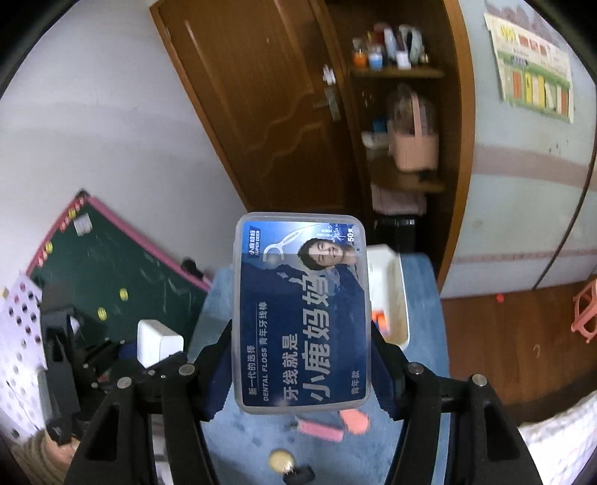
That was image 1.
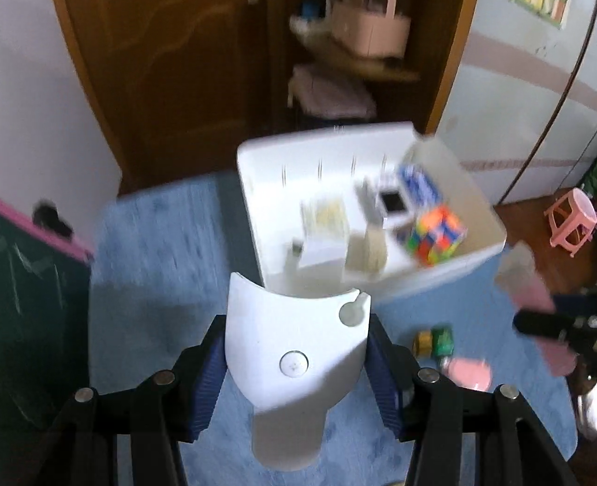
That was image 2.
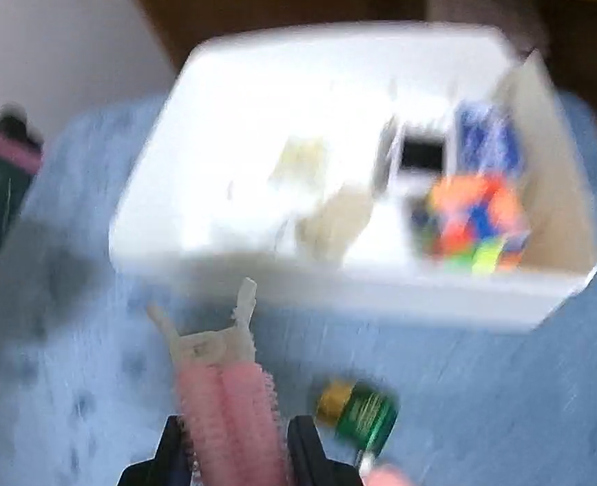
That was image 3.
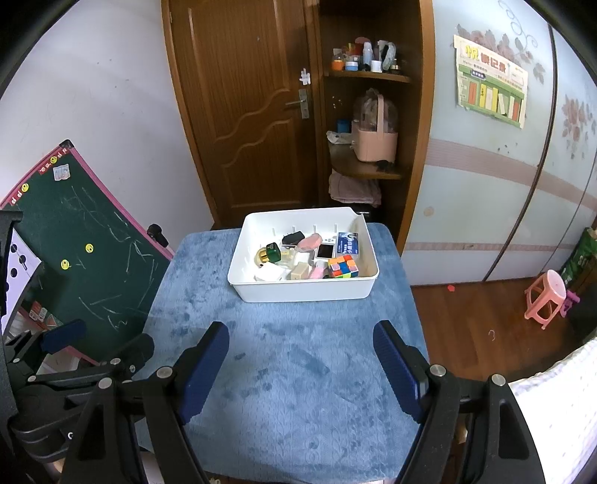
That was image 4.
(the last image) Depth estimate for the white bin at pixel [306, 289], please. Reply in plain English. Looks like 45.9 centimeters.
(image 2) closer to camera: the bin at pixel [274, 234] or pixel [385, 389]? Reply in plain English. That would be pixel [385, 389].
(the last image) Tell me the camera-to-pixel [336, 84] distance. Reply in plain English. Roughly 97.6 centimeters from the viewpoint.
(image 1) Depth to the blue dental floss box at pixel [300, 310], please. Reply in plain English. Estimated at 9.0 centimeters.
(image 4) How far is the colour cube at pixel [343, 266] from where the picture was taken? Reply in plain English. 49.0 centimeters from the camera.
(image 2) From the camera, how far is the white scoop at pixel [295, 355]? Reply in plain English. That's 9.3 centimeters.
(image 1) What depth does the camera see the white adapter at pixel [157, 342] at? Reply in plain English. Close to 17.8 centimeters.
